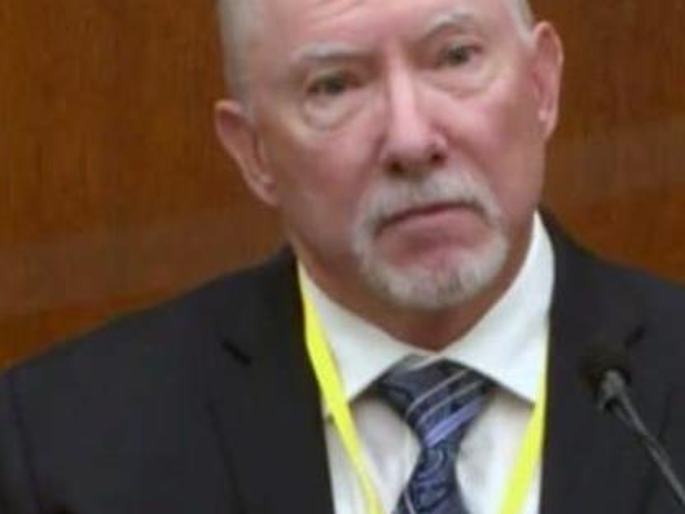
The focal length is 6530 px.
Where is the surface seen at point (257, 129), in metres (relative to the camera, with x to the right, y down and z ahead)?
(-0.08, -0.12, 6.17)

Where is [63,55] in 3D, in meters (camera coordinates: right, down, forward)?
(-0.38, -0.28, 8.99)

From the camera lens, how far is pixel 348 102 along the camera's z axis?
5945 millimetres

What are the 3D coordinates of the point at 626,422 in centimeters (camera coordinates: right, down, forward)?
(22, 13, 507)

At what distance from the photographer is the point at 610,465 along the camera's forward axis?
595cm

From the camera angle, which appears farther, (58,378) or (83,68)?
(83,68)

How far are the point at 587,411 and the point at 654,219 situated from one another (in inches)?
114

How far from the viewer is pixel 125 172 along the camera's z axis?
29.5ft

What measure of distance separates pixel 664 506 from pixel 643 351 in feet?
0.89

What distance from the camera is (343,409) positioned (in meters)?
6.03

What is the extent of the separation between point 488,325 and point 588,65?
8.92 feet

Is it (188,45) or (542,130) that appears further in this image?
(188,45)

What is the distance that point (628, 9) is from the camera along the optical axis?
28.8 ft

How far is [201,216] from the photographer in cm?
900

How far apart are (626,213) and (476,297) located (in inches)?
116

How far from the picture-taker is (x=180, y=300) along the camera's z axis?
640 cm

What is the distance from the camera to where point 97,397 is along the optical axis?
6182 mm

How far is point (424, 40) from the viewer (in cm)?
589

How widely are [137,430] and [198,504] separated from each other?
144 mm

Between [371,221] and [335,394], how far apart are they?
26cm

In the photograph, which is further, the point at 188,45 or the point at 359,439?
the point at 188,45
